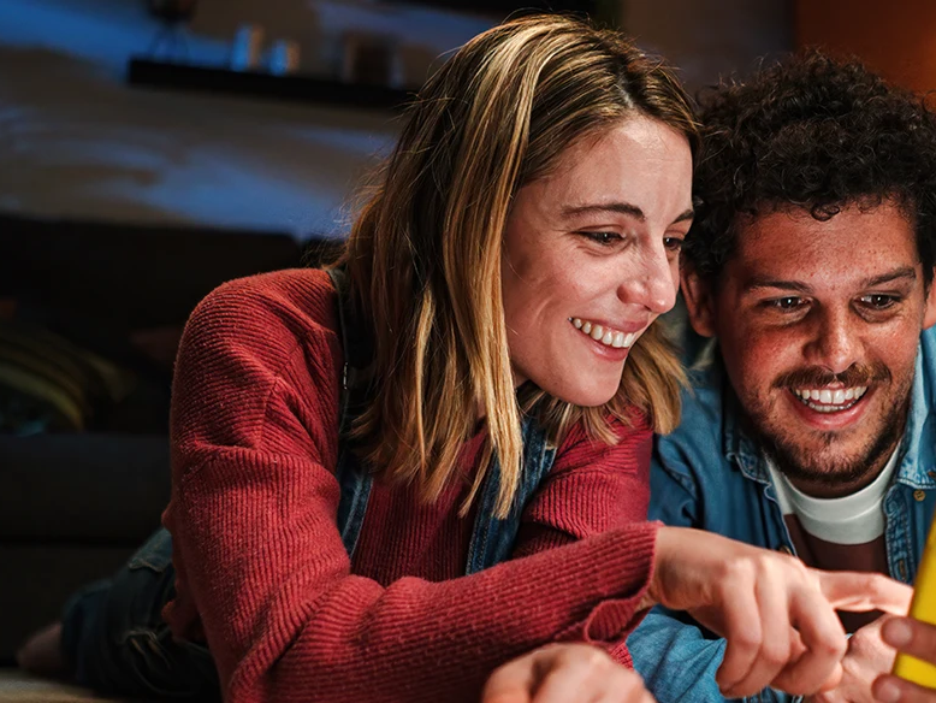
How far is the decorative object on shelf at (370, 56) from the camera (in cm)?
376.6
